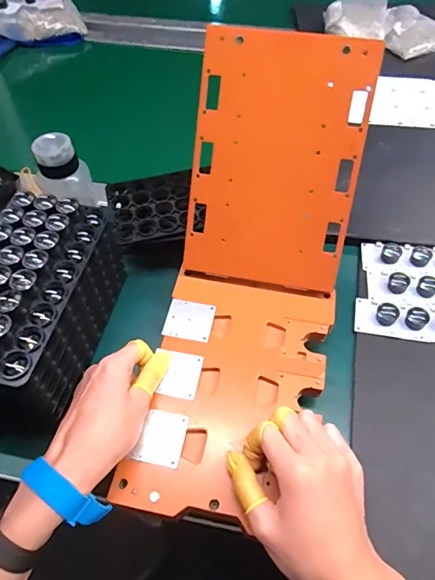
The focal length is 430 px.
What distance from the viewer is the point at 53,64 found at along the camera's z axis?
34.82 inches

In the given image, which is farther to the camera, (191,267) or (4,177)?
(4,177)

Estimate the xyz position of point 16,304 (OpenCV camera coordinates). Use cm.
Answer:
(-16.4, 1.2, 35.2)

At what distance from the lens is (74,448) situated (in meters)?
0.320

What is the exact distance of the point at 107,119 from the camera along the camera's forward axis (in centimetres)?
97.3

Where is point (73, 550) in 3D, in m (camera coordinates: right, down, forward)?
(-0.269, 0.487, 0.807)

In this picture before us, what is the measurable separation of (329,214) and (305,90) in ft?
0.384

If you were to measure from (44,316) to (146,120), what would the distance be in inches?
28.56

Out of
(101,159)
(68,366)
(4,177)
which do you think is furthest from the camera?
(101,159)

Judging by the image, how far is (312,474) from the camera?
31.1 centimetres

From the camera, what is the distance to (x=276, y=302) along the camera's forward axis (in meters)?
0.451

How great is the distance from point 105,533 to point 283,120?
0.798 meters

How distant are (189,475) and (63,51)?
2.848 ft

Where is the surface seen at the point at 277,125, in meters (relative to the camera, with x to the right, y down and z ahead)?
(0.057, -0.156, 0.410)

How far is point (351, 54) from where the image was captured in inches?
15.03

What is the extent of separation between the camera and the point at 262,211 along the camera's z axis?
43.6 cm

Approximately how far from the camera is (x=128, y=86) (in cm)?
92.4

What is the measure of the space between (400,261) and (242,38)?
11.81 inches

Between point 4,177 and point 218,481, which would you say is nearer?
point 218,481

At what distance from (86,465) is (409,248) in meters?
0.424

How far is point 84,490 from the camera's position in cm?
31.0

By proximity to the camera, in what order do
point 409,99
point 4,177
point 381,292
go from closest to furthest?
point 381,292 < point 4,177 < point 409,99

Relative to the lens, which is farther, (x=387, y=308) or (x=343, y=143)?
(x=387, y=308)
